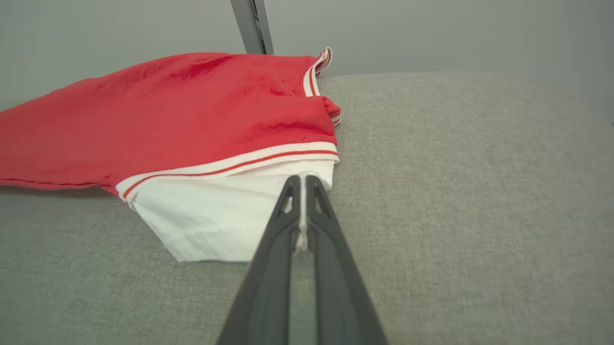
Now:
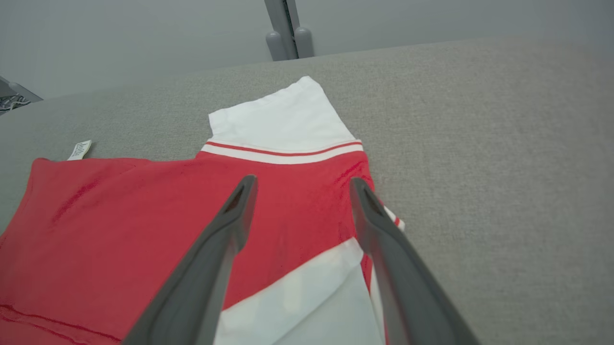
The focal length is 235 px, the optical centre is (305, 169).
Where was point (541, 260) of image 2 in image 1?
[524, 327]
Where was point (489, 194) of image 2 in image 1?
[456, 235]
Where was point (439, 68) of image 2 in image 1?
[403, 93]
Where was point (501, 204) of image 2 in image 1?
[471, 249]
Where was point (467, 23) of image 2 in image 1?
[437, 64]
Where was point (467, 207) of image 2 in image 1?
[430, 252]
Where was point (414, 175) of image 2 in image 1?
[367, 208]
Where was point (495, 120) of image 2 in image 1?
[462, 149]
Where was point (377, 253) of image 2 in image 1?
on the gripper
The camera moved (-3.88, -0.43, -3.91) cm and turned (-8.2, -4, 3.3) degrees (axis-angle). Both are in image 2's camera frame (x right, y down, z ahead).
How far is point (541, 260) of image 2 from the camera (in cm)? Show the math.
In image 1: (524, 327)
Lens distortion: too large to triangulate
Depth ≈ 16.0 cm
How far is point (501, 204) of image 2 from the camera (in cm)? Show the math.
In image 1: (471, 249)
Lens distortion: small
Without the rotation = (471, 249) rotated by (8.2, 4, -3.3) degrees = (494, 206)
Shift in x = 494 - 501 = -7 px, too small to triangulate
Depth ≈ 18.1 cm
